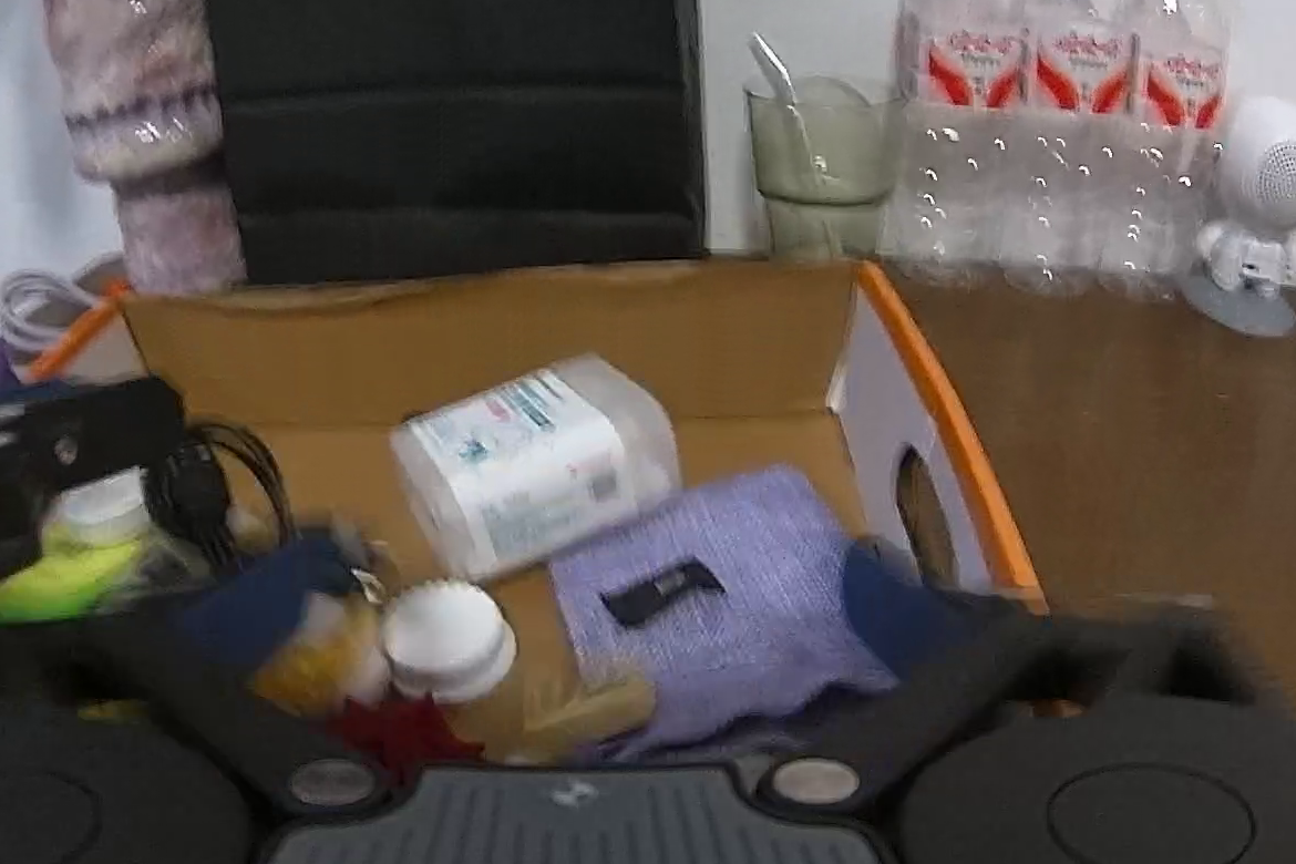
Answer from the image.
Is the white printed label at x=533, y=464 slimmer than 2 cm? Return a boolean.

False

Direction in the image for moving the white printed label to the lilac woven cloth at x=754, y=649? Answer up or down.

Down

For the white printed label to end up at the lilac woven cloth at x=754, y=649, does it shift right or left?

Right

